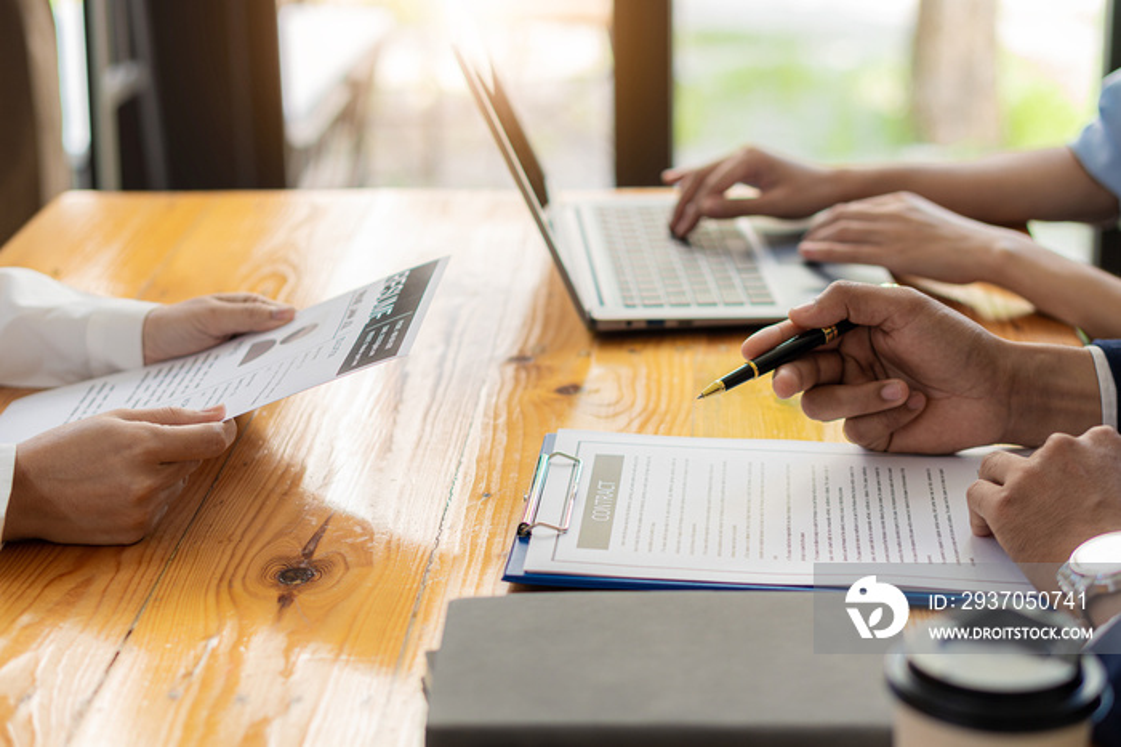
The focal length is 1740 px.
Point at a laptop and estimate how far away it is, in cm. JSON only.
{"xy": [644, 247], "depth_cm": 138.4}
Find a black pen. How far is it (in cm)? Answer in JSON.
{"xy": [779, 356], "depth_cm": 105.2}
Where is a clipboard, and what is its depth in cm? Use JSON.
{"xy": [623, 581], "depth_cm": 90.3}
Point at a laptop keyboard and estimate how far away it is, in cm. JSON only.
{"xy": [679, 262], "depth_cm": 134.7}
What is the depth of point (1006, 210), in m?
1.450
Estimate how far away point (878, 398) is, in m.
1.028
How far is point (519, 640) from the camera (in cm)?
83.5
